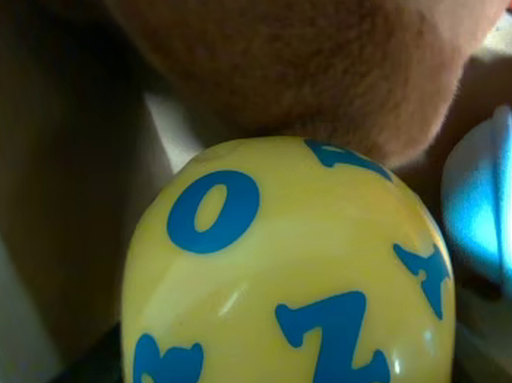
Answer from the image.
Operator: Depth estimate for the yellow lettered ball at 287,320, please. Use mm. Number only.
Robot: 62
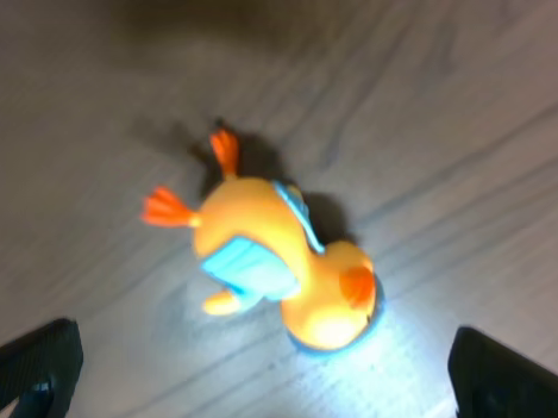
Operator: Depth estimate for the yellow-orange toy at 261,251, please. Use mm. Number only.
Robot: 162
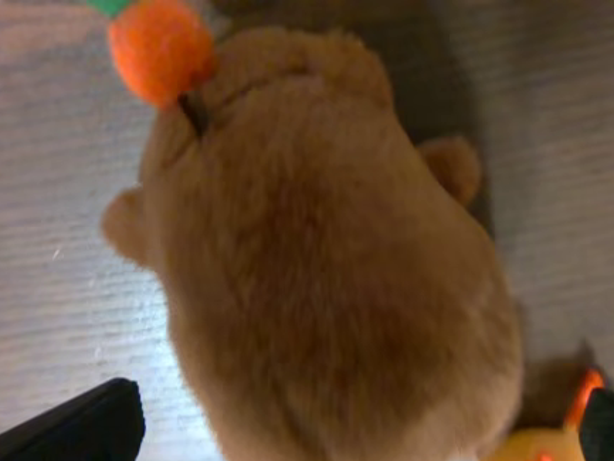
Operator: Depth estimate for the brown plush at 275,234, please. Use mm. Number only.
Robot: 90
